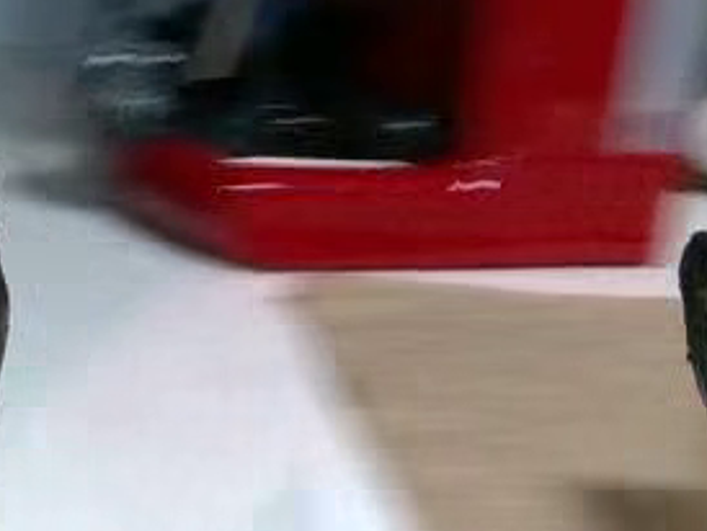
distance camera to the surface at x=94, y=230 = 0.449m
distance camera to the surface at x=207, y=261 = 0.424m
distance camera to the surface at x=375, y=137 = 0.435m
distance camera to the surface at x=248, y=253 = 0.406m
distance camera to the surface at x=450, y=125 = 0.433m
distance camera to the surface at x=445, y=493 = 0.287m
